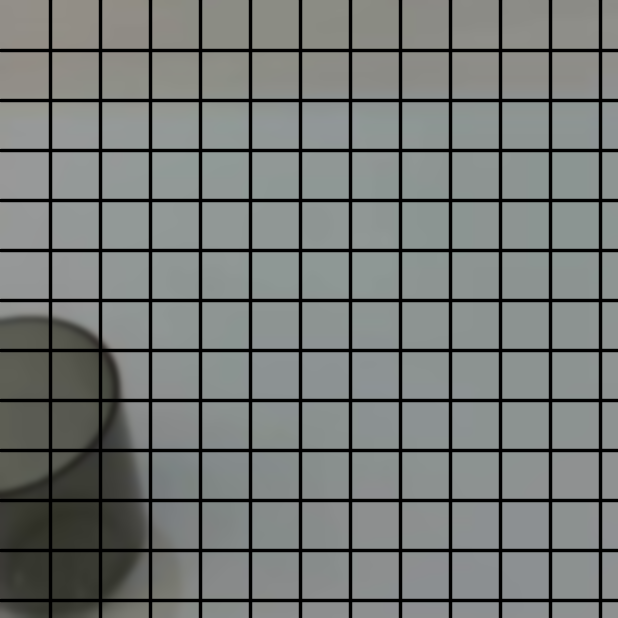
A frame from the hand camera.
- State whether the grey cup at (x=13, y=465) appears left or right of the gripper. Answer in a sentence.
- The grey cup at (x=13, y=465) lies to the gripper's left.
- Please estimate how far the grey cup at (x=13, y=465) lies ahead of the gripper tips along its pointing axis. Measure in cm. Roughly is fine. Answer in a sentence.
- Only counting the approach direction, the grey cup at (x=13, y=465) is forward of the fingertip plane by 18 cm.
